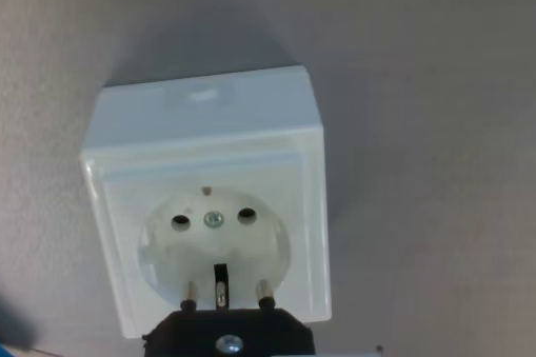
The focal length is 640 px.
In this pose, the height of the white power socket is 5 cm.
